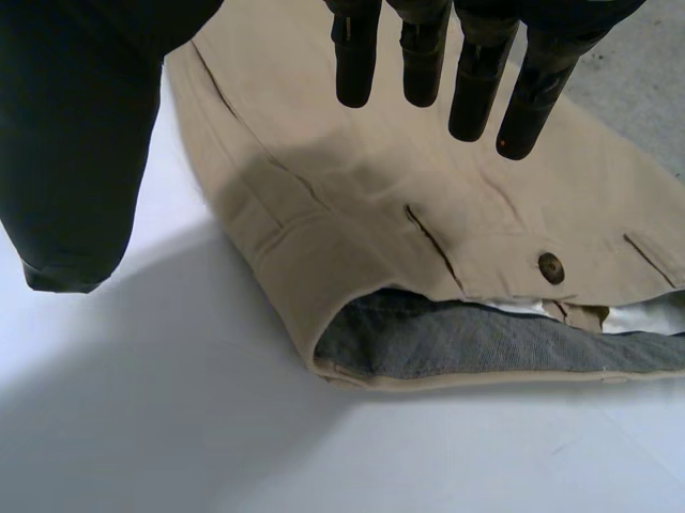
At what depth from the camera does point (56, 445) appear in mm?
236

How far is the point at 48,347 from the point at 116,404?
0.181 feet

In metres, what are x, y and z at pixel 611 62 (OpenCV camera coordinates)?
(0.375, -0.262, 0.573)

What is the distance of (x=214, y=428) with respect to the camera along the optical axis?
0.853 feet

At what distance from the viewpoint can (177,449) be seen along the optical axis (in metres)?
0.250

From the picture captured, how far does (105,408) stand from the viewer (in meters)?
0.250

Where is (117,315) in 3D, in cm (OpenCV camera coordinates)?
(-14.6, 4.1, 27.6)

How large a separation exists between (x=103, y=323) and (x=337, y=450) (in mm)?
172

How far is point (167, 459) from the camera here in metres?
0.246

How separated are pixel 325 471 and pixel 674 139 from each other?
2.056 feet

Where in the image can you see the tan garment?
(353, 214)

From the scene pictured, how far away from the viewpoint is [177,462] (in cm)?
24.7

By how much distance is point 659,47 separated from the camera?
1.773 feet

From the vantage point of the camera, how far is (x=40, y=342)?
0.842 feet

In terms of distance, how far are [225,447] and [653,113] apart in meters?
0.665
